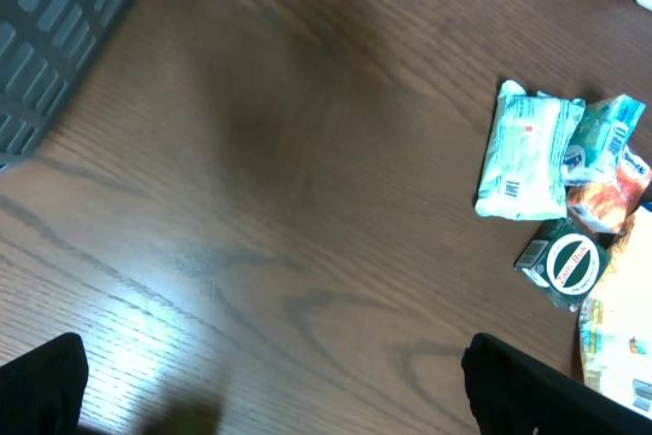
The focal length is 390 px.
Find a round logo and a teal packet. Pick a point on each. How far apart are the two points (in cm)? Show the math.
Round logo: at (574, 255), depth ≈ 35.7 cm
Teal packet: at (611, 119), depth ≈ 33.0 cm
Gap in the image plane ≈ 11.9 cm
Depth gap = 35.7 - 33.0 = 2.7 cm
Total distance = √(gap in the image plane² + depth gap²) = √(11.9² + 2.7²) = 12.2 cm
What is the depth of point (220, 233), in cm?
33.2
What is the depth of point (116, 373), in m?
0.32
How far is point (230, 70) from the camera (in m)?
0.33
